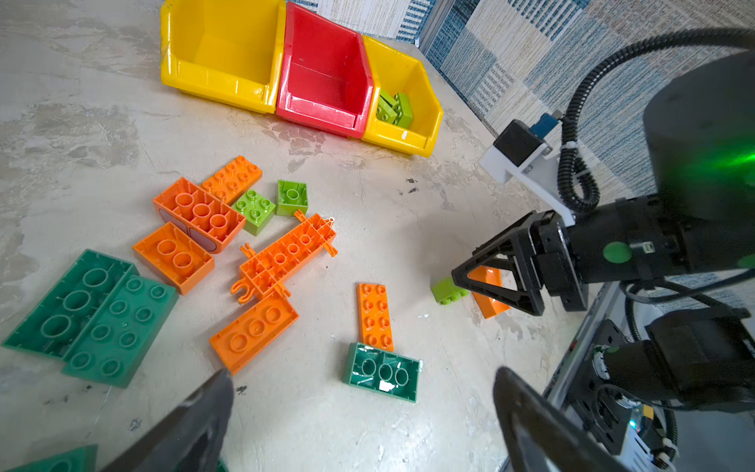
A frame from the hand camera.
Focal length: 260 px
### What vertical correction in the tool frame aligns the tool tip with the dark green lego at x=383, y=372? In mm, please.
Down: 126 mm

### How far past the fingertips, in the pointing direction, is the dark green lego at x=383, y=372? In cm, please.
Roughly 10 cm

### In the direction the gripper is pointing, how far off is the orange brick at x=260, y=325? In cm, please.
Roughly 10 cm

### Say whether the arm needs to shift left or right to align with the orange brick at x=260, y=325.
Left

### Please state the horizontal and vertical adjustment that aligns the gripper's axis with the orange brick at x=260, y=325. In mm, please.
Left: 83 mm; down: 81 mm

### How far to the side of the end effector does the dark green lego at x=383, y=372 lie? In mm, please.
Right: 21 mm

